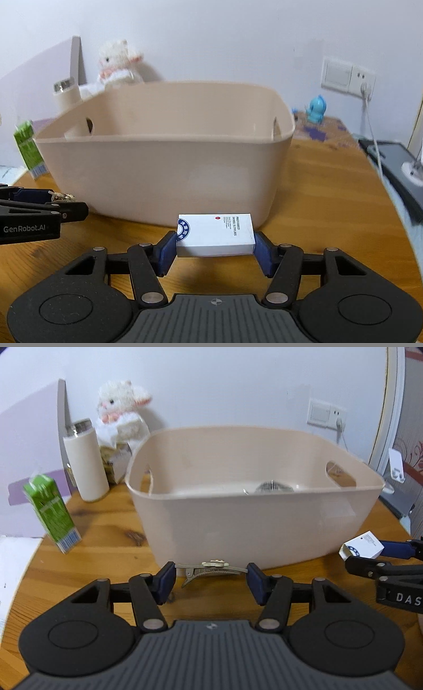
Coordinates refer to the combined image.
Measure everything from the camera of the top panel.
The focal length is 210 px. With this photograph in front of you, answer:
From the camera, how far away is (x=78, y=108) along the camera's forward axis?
0.896 feet

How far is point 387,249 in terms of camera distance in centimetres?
18.3

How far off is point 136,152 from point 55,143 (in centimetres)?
9.5

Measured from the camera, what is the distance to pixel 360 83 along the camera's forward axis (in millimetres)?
457

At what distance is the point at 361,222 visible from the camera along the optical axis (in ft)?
0.732

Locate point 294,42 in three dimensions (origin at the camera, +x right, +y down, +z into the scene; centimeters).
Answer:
(21.5, -35.0, 45.7)

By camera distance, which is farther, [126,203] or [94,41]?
[94,41]

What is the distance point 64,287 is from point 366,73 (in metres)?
0.706

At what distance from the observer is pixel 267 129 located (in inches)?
11.62

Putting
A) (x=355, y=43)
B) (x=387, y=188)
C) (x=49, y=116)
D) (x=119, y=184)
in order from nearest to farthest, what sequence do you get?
(x=119, y=184), (x=387, y=188), (x=355, y=43), (x=49, y=116)

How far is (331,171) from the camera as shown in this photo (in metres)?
0.316

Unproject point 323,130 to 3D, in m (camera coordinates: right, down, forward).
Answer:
(0.266, -0.102, 0.450)

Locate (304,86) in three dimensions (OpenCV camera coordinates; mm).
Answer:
(257, -247, 520)

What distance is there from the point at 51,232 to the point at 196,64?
0.566 metres

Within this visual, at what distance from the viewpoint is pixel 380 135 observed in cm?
52.6

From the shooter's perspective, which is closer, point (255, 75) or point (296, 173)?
point (296, 173)

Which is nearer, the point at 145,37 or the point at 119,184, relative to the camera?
the point at 119,184

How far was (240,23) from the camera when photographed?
459 mm

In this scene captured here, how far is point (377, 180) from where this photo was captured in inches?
11.65

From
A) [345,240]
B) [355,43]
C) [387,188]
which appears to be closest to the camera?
[345,240]

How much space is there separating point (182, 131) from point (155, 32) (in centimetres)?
39.5

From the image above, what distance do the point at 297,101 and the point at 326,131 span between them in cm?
15.2

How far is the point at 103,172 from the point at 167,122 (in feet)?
0.653
